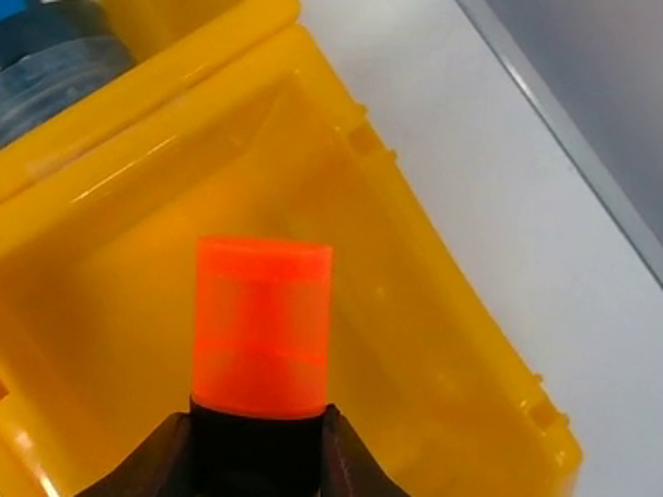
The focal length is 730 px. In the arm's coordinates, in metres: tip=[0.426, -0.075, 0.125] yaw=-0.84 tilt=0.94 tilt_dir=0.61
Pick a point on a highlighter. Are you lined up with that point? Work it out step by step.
Highlighter: at (262, 291)
Going straight down, the gripper lands at: (256, 433)
Gap right in the image ≈ -0.001 m
Gap up in the image ≈ 0.027 m
Image right, in the arm's axes = (cos(yaw), sin(yaw)) = (cos(-0.84), sin(-0.84)) = (0.667, -0.745)
Image up, in the arm's axes = (-sin(yaw), cos(yaw)) = (0.745, 0.667)
Move = gap right · image right + gap up · image up = -0.001 · (0.667, -0.745) + 0.027 · (0.745, 0.667) = (0.019, 0.019) m
New position = tip + move = (0.426, -0.075) + (0.019, 0.019) = (0.445, -0.056) m
Distance to move = √(0.019² + 0.019²) = 0.027 m
Lined up (within 0.02 m)? 0.027 ≥ 0.02, so no
